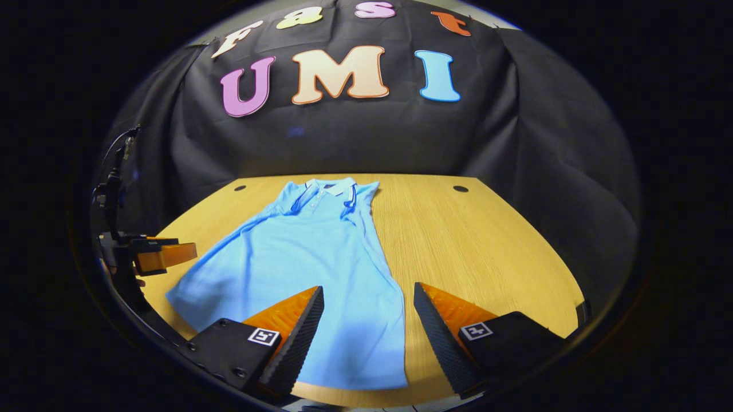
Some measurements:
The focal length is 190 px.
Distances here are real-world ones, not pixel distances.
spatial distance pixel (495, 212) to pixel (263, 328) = 55.5 cm
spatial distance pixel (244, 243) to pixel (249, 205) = 22.5 cm
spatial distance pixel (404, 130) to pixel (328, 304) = 64.8 cm
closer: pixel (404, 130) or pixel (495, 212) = pixel (495, 212)
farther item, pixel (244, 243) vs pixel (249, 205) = pixel (249, 205)
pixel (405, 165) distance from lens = 69.1 cm
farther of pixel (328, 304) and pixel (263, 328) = pixel (328, 304)
